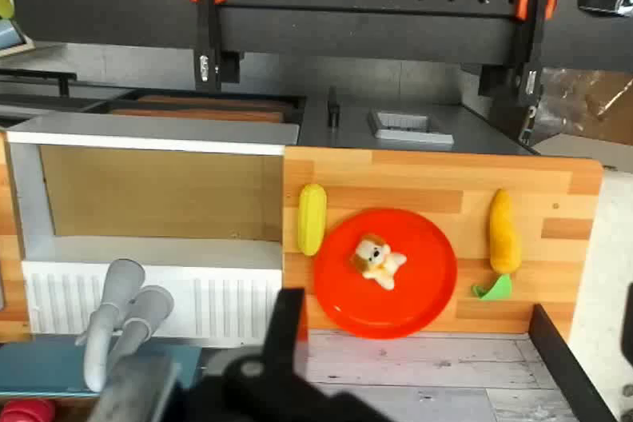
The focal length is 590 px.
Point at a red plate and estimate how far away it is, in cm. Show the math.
Pixel: (416, 301)
Edges: (312, 273), (457, 273)
Size in pixels = 457 - 312 = 145 px
Real size ~ 17.6 cm
Distance = focal length * real size / size in pixels = 590 * 17.6 / 145 = 71.6 cm
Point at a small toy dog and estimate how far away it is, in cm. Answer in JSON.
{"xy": [378, 260], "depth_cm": 68.7}
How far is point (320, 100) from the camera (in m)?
1.137
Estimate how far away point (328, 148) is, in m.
0.698
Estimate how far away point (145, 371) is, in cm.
10.8
